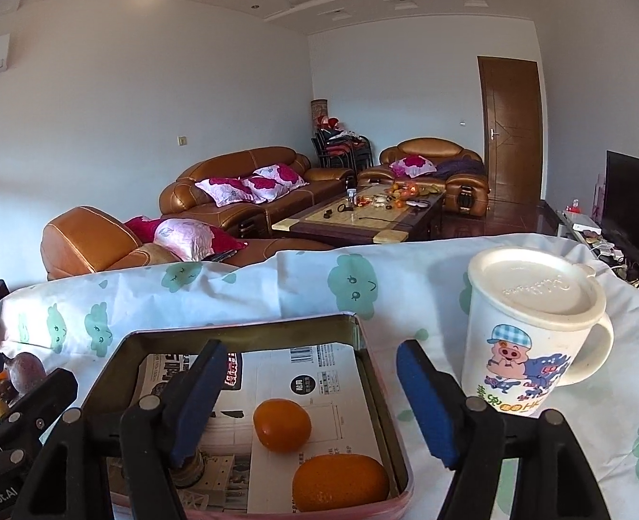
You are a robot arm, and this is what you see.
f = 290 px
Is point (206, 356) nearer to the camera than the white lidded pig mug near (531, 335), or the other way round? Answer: Should be point (206, 356).
